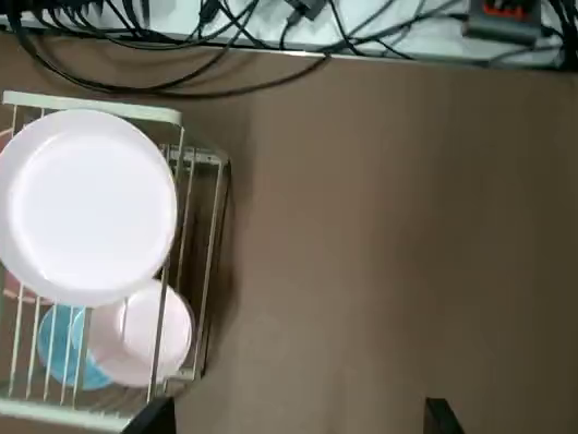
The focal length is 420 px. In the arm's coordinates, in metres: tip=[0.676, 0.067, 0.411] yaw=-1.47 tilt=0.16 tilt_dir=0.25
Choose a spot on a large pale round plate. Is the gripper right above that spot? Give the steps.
Large pale round plate: pixel (81, 199)
Where the gripper would land: (331, 313)
Gap right in the picture ≈ -0.236 m
Gap up in the picture ≈ 0.126 m
Picture right, in the arm's axes = (cos(yaw), sin(yaw)) = (cos(-1.47), sin(-1.47)) = (0.101, -0.995)
Picture up, in the arm's axes = (-sin(yaw), cos(yaw)) = (0.995, 0.101)
Move = gap right * picture right + gap up * picture up = -0.236 * (0.101, -0.995) + 0.126 * (0.995, 0.101) = (0.102, 0.248) m
Goal = tip + move = (0.676, 0.067) + (0.102, 0.248) = (0.778, 0.315) m
Distance to move = sqrt(0.102^2 + 0.248^2) = 0.268 m
Lined up (within 0.02 m)? 0.268 >= 0.02, so no
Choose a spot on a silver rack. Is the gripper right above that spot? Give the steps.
Silver rack: pixel (59, 406)
Where the gripper would land: (331, 313)
Gap right in the picture ≈ -0.274 m
Gap up in the picture ≈ -0.081 m
Picture right, in the arm's axes = (cos(yaw), sin(yaw)) = (cos(-1.47), sin(-1.47)) = (0.101, -0.995)
Picture up, in the arm's axes = (-sin(yaw), cos(yaw)) = (0.995, 0.101)
Move = gap right * picture right + gap up * picture up = -0.274 * (0.101, -0.995) + (-0.081) * (0.995, 0.101) = (-0.108, 0.264) m
Goal = tip + move = (0.676, 0.067) + (-0.108, 0.264) = (0.568, 0.331) m
Distance to move = sqrt((-0.108)^2 + 0.264^2) = 0.285 m
Lined up (within 0.02 m)? 0.285 >= 0.02, so no
